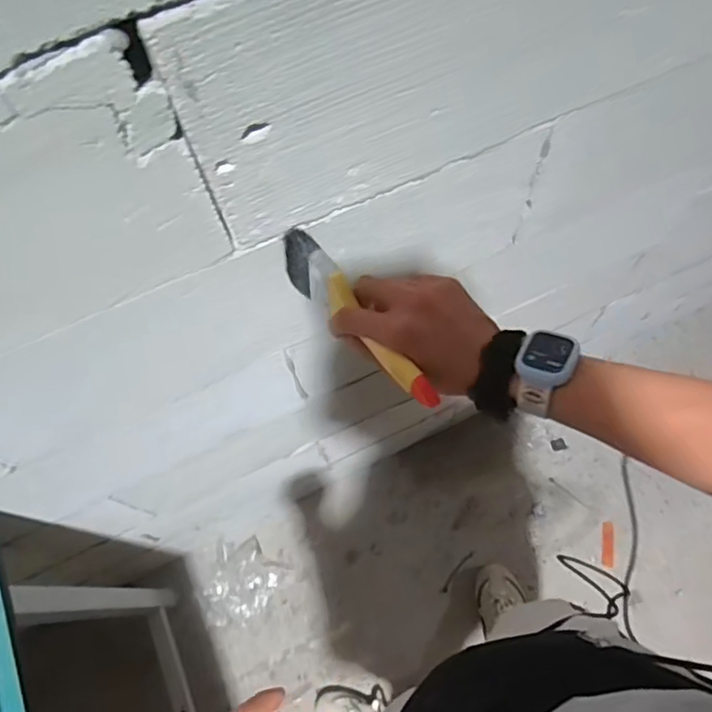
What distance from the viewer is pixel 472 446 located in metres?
1.386

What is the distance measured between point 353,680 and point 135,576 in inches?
20.87

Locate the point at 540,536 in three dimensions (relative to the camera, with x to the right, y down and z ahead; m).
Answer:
(0.424, 0.414, 1.328)

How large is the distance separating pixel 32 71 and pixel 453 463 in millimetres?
1244

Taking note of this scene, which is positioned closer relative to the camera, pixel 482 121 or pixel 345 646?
pixel 482 121

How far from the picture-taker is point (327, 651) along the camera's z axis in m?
1.264

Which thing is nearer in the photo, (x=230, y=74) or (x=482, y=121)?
(x=230, y=74)

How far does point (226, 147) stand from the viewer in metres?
0.372

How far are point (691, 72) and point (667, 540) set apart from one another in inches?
37.07

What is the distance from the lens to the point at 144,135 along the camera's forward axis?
34.0 cm

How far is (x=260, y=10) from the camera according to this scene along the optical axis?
0.304 meters

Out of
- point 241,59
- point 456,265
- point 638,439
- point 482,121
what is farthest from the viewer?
point 456,265

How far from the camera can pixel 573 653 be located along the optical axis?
444 mm

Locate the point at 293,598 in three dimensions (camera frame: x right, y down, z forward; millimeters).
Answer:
(-141, 549, 1311)

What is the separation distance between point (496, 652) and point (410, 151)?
1.322 feet

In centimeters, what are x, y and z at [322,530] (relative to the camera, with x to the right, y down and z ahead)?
(-7.8, 40.8, 134.9)

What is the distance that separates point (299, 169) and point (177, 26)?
0.471ft

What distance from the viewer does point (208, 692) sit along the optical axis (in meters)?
1.263

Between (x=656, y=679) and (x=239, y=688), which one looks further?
(x=239, y=688)

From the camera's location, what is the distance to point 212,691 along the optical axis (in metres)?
1.262

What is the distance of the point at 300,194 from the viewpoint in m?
0.447

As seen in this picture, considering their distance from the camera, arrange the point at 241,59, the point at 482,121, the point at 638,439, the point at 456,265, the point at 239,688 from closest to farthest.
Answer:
the point at 241,59, the point at 638,439, the point at 482,121, the point at 456,265, the point at 239,688

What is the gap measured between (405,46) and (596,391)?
0.855 ft
